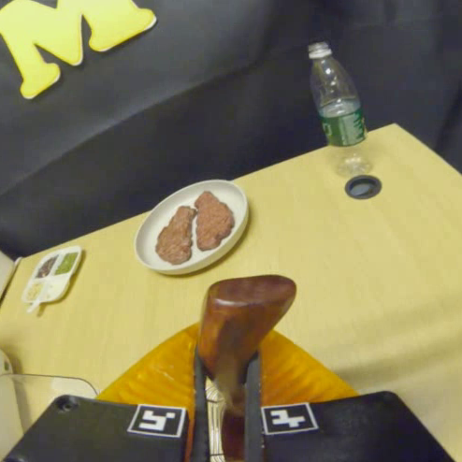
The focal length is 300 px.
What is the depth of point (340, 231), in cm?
34.3
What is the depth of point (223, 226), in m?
0.439
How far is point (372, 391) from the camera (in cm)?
18.2
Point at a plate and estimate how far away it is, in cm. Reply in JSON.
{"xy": [229, 194], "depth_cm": 49.6}
